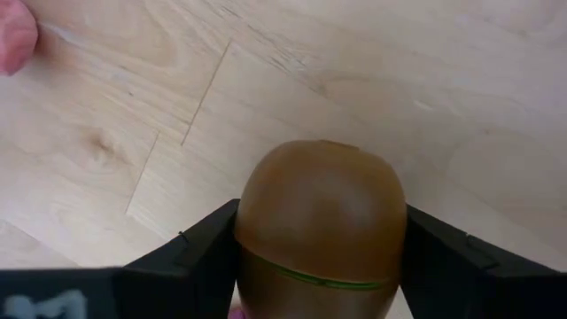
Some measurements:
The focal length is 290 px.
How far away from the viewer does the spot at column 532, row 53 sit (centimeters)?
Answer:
The camera is 8.1 cm from the spot at column 532, row 53.
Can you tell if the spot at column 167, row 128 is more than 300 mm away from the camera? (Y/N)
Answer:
N
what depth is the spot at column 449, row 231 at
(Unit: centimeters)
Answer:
The camera is 7.5 cm from the spot at column 449, row 231.
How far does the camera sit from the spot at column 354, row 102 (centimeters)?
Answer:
I'd estimate 9.5 cm.
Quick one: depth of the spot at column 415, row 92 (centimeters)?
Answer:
Close to 9.1 cm.
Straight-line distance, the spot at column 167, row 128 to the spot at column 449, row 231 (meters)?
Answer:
The distance is about 0.102 m.
